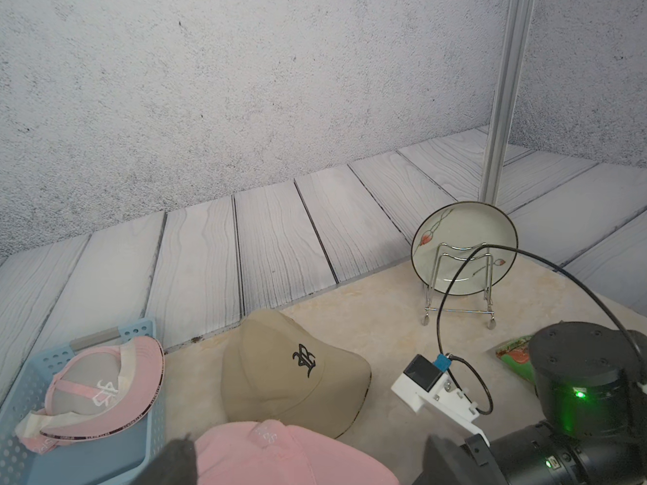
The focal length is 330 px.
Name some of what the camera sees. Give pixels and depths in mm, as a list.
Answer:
- crown (275, 474): 306 mm

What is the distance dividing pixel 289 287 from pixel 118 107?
42.7cm

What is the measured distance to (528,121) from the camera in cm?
76.7

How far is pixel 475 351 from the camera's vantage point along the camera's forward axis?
1.813ft

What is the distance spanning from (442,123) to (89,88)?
675 millimetres

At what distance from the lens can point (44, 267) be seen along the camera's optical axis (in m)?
0.50

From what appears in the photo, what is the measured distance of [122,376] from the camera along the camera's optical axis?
447 millimetres

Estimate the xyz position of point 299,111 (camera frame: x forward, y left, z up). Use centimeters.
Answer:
(62.1, 4.7, 22.5)

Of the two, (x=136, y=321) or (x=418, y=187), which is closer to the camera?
(x=136, y=321)

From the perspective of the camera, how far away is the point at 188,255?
0.59 meters

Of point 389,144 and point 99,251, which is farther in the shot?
point 389,144

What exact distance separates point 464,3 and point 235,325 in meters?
0.74

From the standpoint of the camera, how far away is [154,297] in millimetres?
574

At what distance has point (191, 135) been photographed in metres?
0.55

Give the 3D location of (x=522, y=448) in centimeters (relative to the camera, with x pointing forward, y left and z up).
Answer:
(25.8, -15.3, -15.0)

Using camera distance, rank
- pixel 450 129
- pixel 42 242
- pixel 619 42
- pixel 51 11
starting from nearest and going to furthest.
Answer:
pixel 51 11, pixel 42 242, pixel 619 42, pixel 450 129

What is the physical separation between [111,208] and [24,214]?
0.405ft

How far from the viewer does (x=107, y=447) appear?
442 millimetres
